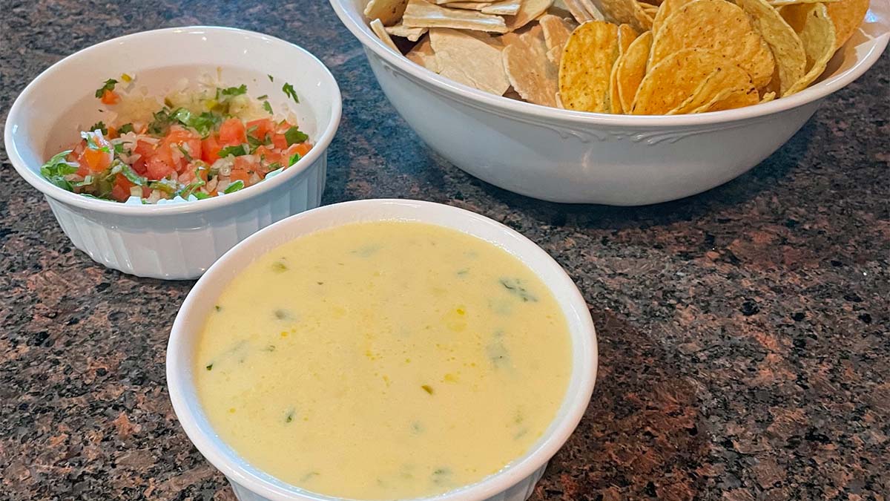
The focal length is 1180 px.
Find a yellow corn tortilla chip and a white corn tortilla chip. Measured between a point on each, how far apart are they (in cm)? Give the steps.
Yellow corn tortilla chip: pixel (676, 79), depth ~ 50.9 cm
White corn tortilla chip: pixel (469, 60), depth ~ 54.3 cm
Gap across the image ~ 8.9 cm
Depth gap = 54.3 - 50.9 = 3.4 cm
Total distance = sqrt(gap across the image**2 + depth gap**2) = sqrt(8.9**2 + 3.4**2) = 9.5 cm
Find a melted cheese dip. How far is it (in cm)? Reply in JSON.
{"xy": [383, 360], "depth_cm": 43.8}
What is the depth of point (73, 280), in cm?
53.1
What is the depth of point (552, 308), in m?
0.455
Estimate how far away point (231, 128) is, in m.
0.571
